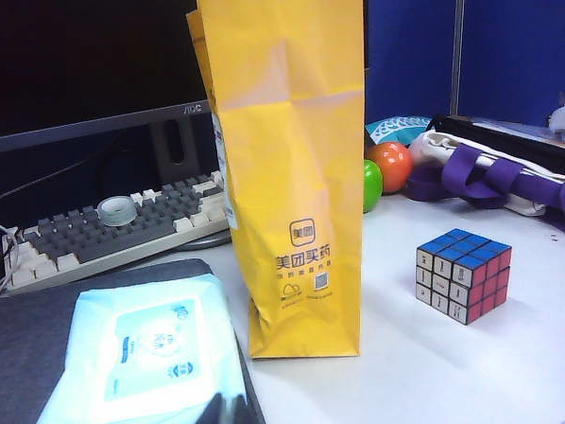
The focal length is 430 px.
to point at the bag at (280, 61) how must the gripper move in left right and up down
Right 1.3 cm and up 4.0 cm.
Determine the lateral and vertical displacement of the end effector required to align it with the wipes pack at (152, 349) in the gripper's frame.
Left 7.1 cm and down 13.1 cm.
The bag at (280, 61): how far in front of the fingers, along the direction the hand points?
Approx. 21.7 cm.
